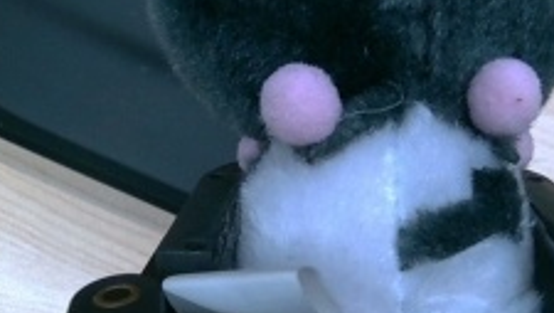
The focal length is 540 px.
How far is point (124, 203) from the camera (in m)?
0.268
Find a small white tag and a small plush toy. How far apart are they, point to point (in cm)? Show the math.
Small white tag: pixel (235, 301), depth ≈ 7.2 cm
Small plush toy: pixel (368, 13), depth ≈ 7.0 cm
Offset across the image ≈ 4.2 cm
Depth offset = 7.2 − 7.0 = 0.2 cm
Distance = √(offset across the image² + depth offset²) = √(4.2² + 0.2²) = 4.2 cm
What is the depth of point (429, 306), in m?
0.073
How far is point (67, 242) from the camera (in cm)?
26.4
